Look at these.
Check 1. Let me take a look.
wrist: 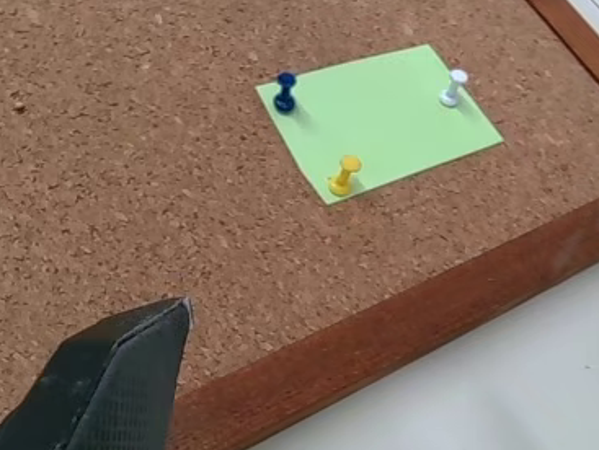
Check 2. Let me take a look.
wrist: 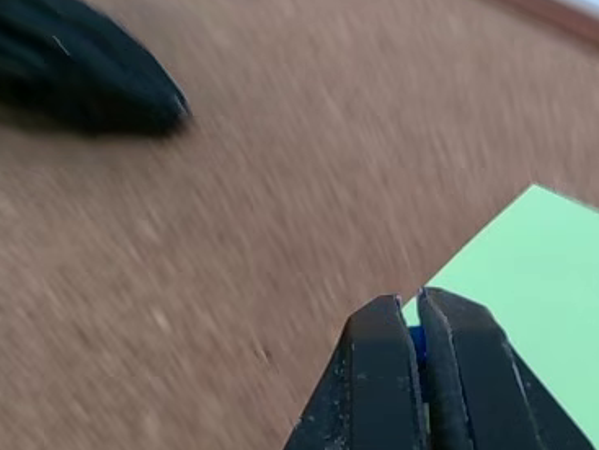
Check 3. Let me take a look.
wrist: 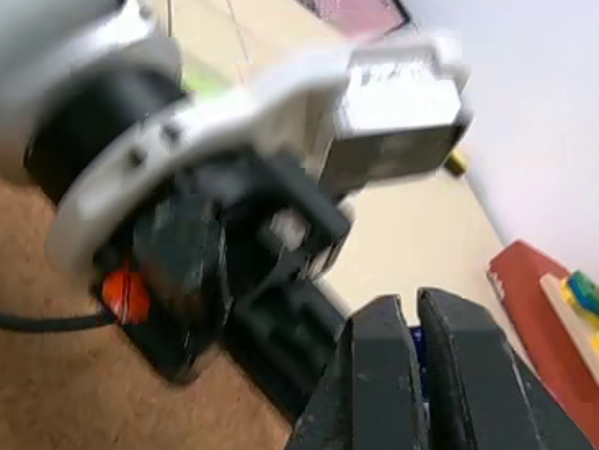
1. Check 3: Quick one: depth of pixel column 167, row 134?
15.6 centimetres
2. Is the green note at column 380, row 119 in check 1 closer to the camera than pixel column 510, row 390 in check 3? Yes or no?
No
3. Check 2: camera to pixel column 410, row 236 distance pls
14.0 centimetres
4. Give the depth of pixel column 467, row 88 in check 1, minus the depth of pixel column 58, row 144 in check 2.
6.8 centimetres
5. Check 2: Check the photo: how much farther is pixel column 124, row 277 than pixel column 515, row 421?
7.2 centimetres
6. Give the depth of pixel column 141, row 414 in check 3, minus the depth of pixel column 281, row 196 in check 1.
3.8 centimetres
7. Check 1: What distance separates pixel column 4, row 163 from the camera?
19.7 centimetres
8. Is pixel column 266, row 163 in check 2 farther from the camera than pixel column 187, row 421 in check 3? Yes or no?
No
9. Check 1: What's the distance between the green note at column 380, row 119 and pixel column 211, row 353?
10.1 centimetres
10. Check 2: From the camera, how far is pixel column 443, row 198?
14.9 centimetres
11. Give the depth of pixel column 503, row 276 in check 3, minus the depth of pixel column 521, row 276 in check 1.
46.5 centimetres
